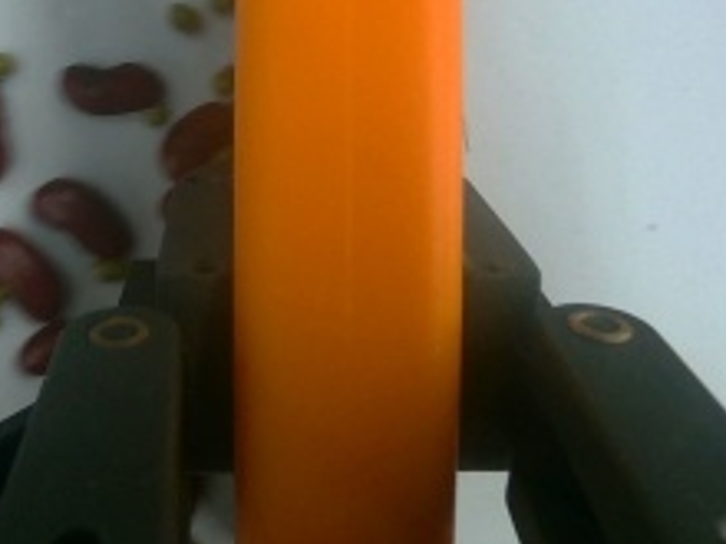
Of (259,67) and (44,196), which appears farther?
(44,196)

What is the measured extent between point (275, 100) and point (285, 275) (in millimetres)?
14

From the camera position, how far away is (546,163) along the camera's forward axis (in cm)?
17.0

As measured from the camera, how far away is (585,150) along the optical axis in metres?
0.176

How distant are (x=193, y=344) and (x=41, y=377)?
0.048m

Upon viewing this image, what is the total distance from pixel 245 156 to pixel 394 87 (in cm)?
1.4

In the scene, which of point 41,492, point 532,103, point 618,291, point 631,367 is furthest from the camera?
point 618,291

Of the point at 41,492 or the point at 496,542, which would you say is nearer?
the point at 41,492

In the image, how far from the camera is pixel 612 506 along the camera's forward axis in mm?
58

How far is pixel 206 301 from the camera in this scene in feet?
0.241

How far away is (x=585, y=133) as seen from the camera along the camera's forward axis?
177mm

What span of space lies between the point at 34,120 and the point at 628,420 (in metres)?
0.092

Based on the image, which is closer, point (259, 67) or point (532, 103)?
point (259, 67)

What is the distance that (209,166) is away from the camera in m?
0.121

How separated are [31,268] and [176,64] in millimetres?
42

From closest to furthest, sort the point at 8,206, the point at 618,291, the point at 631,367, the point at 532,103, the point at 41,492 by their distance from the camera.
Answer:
the point at 41,492, the point at 631,367, the point at 8,206, the point at 532,103, the point at 618,291

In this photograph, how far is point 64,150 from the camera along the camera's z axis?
109 mm

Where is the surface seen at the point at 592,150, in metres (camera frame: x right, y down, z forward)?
(0.054, -0.029, 0.178)

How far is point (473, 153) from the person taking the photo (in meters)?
0.157

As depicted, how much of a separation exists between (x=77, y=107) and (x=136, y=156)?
0.041 feet

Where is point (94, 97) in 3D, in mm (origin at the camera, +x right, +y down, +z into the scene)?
(-43, -28, 110)

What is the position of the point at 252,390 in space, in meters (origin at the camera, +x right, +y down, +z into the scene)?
(-0.010, 0.010, 0.061)

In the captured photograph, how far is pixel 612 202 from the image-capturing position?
0.600 ft
